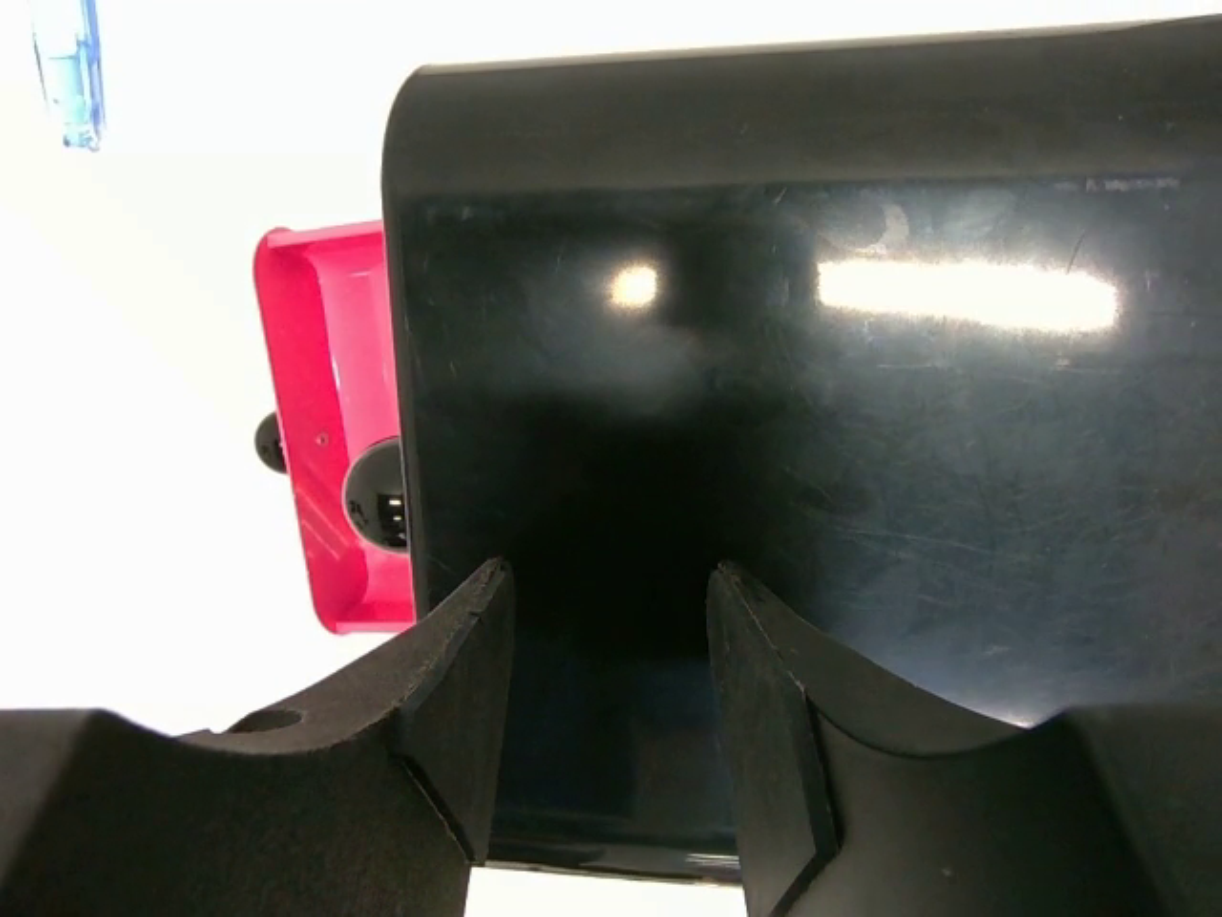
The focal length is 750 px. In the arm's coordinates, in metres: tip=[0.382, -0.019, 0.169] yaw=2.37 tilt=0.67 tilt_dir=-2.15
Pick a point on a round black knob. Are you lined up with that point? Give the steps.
Round black knob: at (375, 495)
Where the gripper would land if lowered straight down: (613, 572)
Error right in the image ≈ -0.062 m
Error up in the image ≈ 0.008 m
Image right, in the arm's axes = (cos(yaw), sin(yaw)) = (cos(2.37), sin(2.37)) = (-0.717, 0.697)
Image up, in the arm's axes = (-sin(yaw), cos(yaw)) = (-0.697, -0.717)
Move = error right * image right + error up * image up = -0.062 * (-0.717, 0.697) + 0.008 * (-0.697, -0.717) = (0.039, -0.049) m
New position = tip + move = (0.382, -0.019) + (0.039, -0.049) = (0.421, -0.068) m
Distance to move = sqrt(0.039^2 + (-0.049)^2) = 0.063 m
Lined up (within 0.02 m)? 0.063 >= 0.02, so no
